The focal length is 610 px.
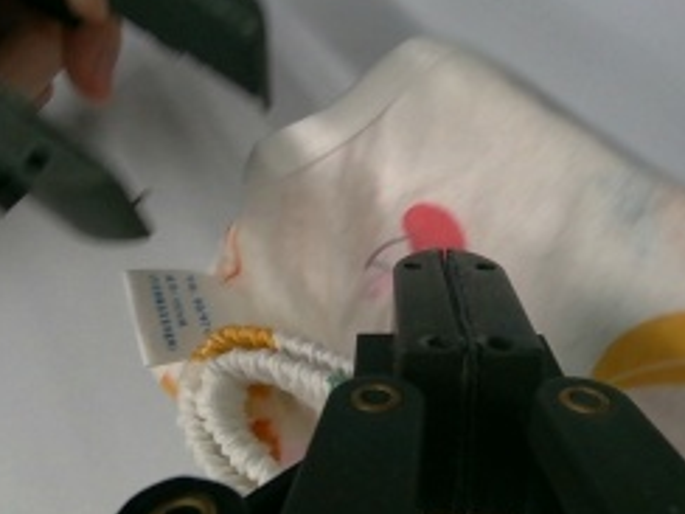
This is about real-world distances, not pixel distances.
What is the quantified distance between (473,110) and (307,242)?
4.7 centimetres

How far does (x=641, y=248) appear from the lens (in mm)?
113

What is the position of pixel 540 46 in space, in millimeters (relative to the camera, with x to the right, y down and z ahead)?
(53, -57, 161)

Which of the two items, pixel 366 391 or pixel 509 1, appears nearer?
pixel 366 391

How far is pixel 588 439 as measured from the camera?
0.061 meters

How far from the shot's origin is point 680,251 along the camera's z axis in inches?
4.34

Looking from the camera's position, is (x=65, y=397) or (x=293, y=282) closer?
(x=293, y=282)

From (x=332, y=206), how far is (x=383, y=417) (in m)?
0.078

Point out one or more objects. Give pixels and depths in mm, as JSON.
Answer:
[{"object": "ribbed collar", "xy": [251, 386], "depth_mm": 126}, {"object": "garment", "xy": [571, 282], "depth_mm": 120}, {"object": "white label", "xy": [169, 310], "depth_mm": 131}]

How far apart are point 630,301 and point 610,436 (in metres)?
0.059

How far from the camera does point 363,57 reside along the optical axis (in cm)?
18.5

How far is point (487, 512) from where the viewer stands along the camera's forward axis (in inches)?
3.02

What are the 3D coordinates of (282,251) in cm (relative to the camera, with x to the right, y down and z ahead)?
(-1.3, -0.1, 14.0)

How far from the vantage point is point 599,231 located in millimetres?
117

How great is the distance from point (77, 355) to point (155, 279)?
0.084 metres

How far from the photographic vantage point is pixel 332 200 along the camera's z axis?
0.449 feet

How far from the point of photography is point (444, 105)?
0.133 metres

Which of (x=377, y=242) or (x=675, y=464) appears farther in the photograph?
(x=377, y=242)
